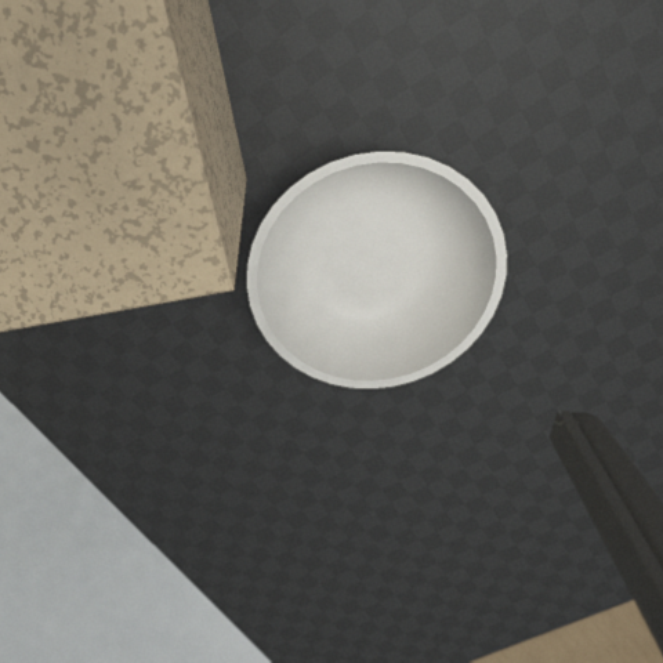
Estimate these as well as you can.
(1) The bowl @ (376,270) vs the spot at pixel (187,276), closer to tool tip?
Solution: the spot at pixel (187,276)
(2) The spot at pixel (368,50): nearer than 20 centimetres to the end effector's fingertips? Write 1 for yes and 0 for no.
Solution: 1
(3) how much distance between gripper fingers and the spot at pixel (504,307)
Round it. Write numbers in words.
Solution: sixteen centimetres
